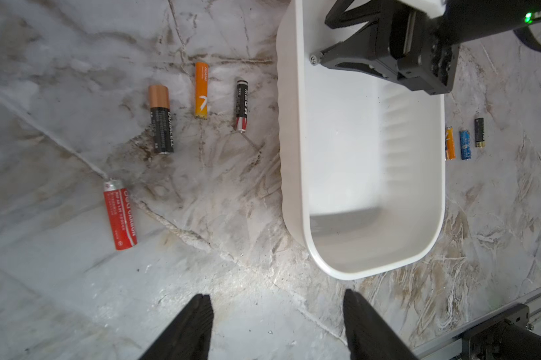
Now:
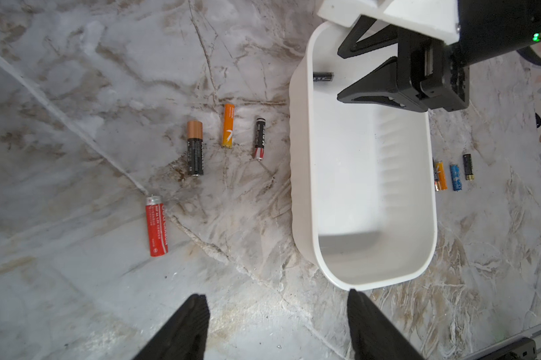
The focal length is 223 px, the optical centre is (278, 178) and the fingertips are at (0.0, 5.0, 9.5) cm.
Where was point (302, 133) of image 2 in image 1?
[290, 102]
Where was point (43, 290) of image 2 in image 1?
out of view
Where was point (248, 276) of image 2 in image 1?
[234, 263]
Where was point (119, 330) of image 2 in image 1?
[89, 330]
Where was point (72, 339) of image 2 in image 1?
[33, 342]
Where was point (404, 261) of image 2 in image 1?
[406, 241]
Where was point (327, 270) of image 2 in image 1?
[320, 259]
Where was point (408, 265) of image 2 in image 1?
[411, 247]
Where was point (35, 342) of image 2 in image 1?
out of view
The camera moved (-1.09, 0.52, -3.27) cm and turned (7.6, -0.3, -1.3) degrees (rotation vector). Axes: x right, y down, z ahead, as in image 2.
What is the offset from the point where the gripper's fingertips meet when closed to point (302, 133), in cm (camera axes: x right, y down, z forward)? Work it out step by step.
Match in image 1: (290, 102)
Lens distortion: small
With the camera's turn undone = (290, 102) rotated by (-7.6, 0.3, 1.3) degrees = (292, 134)
Disparity in x = 292 − 302 = -10 px
Pixels from centre = 292 − 278 = 14 px
Depth = (focal length × move right − pixels from centre × move ahead) ÷ disparity = (223 × (-1.09) − 14 × (-3.27)) ÷ (-10) = (-243.07 − (-45.78)) ÷ (-10) = -197.29 ÷ (-10) = 19.7 cm
Right of the camera ≈ 2.1 cm
Down from the camera ≈ -3.7 cm
Offset = (right, down, depth) − fingertips = (2.1, -3.7, 19.7) − (0.0, 5.0, 9.5) = (2.1, -8.7, 10.2) cm
Would closing now pinch that exact spot? no
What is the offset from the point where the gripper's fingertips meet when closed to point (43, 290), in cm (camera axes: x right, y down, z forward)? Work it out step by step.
Match in image 1: out of view, so can't triangulate
Depth by eye ≈ 16.5 cm
Right of the camera ≈ -17.4 cm
Down from the camera ≈ 7.8 cm
Offset = (right, down, depth) − fingertips = (-17.4, 7.8, 16.5) − (0.0, 5.0, 9.5) = (-17.4, 2.8, 7.0) cm
Would closing now pinch that exact spot? no
